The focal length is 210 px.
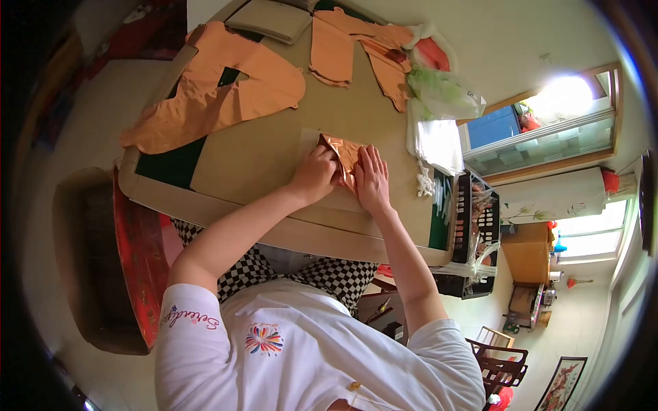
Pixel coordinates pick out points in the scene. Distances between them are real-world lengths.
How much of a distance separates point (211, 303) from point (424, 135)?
0.65m

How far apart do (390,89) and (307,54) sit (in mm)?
268

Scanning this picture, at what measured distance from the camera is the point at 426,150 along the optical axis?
0.57m

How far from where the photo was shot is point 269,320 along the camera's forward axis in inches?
10.68

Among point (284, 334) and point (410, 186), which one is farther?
point (410, 186)

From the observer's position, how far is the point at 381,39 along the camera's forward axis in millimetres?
590

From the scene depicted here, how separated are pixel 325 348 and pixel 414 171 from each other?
487 millimetres

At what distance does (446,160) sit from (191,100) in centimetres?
70.9

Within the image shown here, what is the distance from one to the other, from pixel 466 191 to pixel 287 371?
73.4cm

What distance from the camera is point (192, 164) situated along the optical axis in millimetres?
319

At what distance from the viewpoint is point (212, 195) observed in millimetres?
313

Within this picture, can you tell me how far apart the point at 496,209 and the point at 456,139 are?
1.337ft

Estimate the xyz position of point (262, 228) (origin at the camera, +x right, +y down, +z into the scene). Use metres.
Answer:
(-0.116, 0.040, 0.326)

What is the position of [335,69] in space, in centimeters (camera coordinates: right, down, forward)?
(0.2, -36.3, 48.8)

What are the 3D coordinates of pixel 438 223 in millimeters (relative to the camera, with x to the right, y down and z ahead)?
(316, 61, 586)

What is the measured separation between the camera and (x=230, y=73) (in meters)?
0.36

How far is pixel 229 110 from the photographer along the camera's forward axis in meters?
0.36

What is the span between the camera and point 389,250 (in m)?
0.42

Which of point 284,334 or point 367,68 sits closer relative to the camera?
point 284,334

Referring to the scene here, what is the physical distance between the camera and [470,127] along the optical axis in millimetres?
2195
